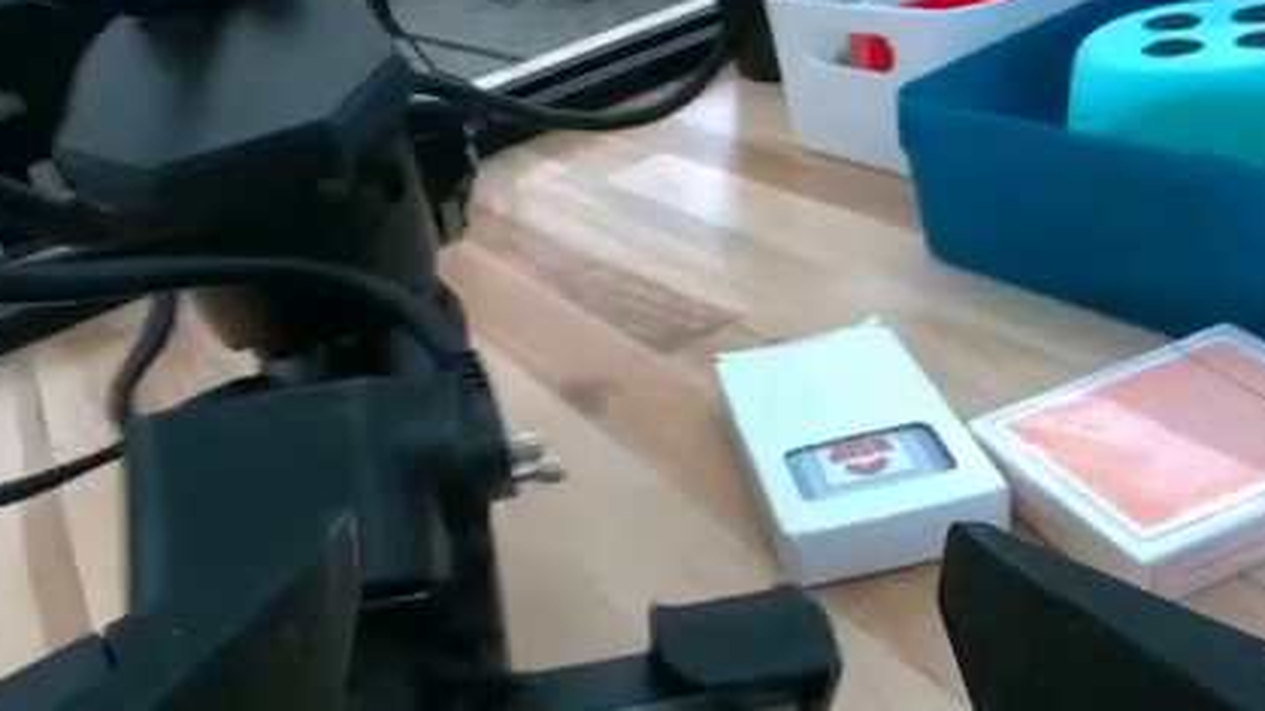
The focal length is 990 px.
Query: Starting above the cyan die seen at (x=1221, y=77), does the gripper need to move left in the image to reach the white card pack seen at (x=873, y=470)?
Result: yes
Query: If the cyan die seen at (x=1221, y=77) is dragged toward the white card pack, which side of the cyan die seen at (x=1221, y=77) leads, left or right?
Result: left
Query: If a loop walks image rows from top to bottom, which of the white card pack or the cyan die seen at (x=1221, y=77) does it hit last?
Result: the white card pack
